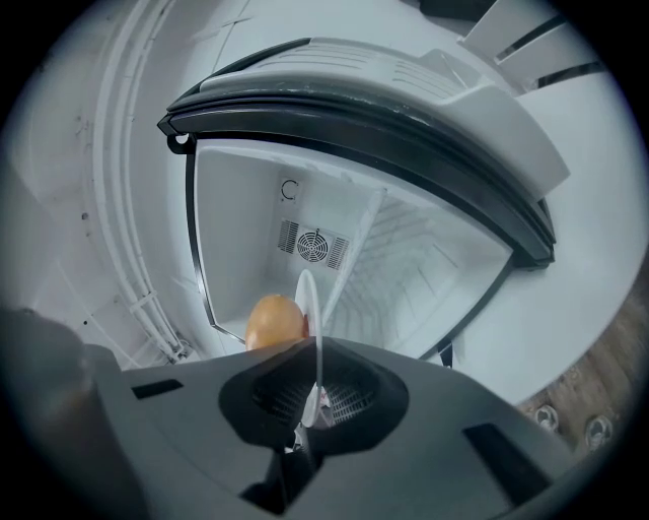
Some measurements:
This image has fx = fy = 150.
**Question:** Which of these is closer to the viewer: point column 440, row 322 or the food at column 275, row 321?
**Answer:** the food at column 275, row 321

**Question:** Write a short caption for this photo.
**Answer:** Gripper above an open white cooler

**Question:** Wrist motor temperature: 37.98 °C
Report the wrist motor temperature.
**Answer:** 37.98 °C

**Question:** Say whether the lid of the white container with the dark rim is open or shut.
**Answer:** The lid is open.

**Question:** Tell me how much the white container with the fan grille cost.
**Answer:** Can't tell from the photo.

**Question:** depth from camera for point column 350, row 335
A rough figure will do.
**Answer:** 390mm

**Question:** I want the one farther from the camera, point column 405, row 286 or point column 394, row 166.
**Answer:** point column 405, row 286

